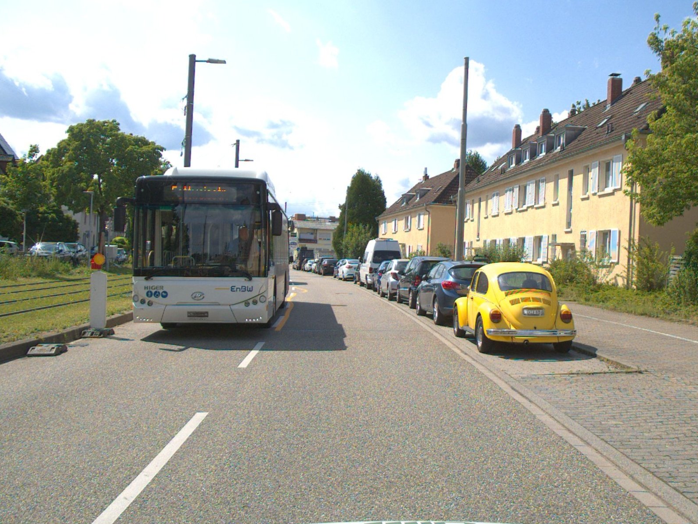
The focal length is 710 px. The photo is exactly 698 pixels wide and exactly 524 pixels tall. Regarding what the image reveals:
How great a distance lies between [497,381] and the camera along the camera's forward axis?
359 inches

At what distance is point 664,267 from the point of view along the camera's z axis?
23.1 meters

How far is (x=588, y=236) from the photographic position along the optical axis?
31.3m

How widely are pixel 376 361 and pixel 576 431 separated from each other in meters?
4.81

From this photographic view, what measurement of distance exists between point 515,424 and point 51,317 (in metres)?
13.0

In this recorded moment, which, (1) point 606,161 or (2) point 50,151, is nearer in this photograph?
(1) point 606,161

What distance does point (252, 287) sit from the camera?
546 inches

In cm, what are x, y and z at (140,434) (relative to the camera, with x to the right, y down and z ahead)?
(-184, 146, 638)

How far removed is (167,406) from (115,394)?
113 cm

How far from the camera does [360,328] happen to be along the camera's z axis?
1586 cm

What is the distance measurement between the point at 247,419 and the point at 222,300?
6.86 metres

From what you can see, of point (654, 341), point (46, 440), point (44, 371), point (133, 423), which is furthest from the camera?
point (654, 341)

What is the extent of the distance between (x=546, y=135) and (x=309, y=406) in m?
42.2

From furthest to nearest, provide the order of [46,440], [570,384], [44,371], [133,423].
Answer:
1. [44,371]
2. [570,384]
3. [133,423]
4. [46,440]

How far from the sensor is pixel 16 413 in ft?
23.7

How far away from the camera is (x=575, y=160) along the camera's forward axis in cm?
3298

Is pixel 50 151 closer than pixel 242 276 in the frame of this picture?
No

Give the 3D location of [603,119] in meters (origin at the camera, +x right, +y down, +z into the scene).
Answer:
(12.90, -6.90, 35.41)

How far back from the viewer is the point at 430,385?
8947mm

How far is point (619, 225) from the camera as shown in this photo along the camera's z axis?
28492mm

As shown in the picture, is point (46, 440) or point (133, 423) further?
point (133, 423)

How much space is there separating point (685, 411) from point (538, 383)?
2.10 meters

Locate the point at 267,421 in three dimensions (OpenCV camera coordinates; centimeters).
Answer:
(-78, 147, 690)
